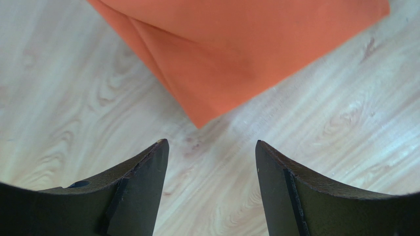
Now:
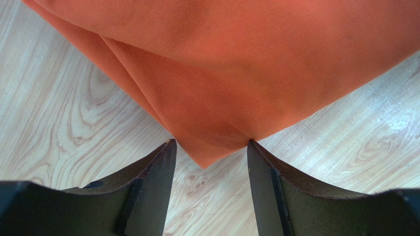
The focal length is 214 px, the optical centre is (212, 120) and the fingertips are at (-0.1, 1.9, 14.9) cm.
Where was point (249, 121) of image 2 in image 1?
[232, 89]
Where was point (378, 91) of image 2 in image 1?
[335, 74]
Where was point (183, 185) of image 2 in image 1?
[181, 146]
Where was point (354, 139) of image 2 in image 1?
[320, 114]
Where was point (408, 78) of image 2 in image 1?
[357, 64]
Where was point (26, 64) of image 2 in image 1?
[75, 39]
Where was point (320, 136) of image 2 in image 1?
[291, 109]
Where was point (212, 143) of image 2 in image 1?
[205, 107]
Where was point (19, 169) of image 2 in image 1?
[57, 123]
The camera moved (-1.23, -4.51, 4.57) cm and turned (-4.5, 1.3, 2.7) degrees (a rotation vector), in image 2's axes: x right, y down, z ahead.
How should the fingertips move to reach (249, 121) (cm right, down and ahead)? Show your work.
Match in image 1: (232, 89)
Lens distortion: small
Without the rotation = (232, 89) rotated by (4.5, -1.3, -2.7) degrees = (225, 71)
Shift in y = 71 - 121 = -50 px
Pixels from centre = 71 - 120 = -49 px
Depth = (focal length × move down - pixels from centre × move ahead) / shift = (214 × (-4.51) - (-49) × 4.57) / (-50) = (-965.14 - (-223.93)) / (-50) = -741.21 / (-50) = 14.8 cm
Right of the camera = (x - centre x) × depth / focal length = (249 - 212) × 14.8 / 214 = 2.6 cm
Down from the camera = (y - centre y) × depth / focal length = (121 - 120) × 14.8 / 214 = 0.1 cm
Offset = (right, down, depth) - fingertips = (2.6, 0.1, 14.8) - (-0.1, 1.9, 14.9) = (2.7, -1.8, -0.1) cm
Between the fingers? maybe
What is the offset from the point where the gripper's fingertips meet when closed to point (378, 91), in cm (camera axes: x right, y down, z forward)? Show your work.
Match in image 1: (335, 74)
Lens distortion: small
Without the rotation = (335, 74) rotated by (4.5, -1.3, -2.7) degrees = (328, 51)
Shift in x = 328 - 378 = -50 px
Pixels from centre = 328 - 212 = 116 px
Depth = (focal length × move right - pixels from centre × move ahead) / shift = (214 × (-1.23) - 116 × 4.57) / (-50) = (-263.22 - 530.12) / (-50) = -793.34 / (-50) = 15.9 cm
Right of the camera ≈ 12.5 cm
Down from the camera ≈ -2.1 cm
Offset = (right, down, depth) - fingertips = (12.5, -2.1, 15.9) - (-0.1, 1.9, 14.9) = (12.6, -4.0, 1.0) cm
Between the fingers? no
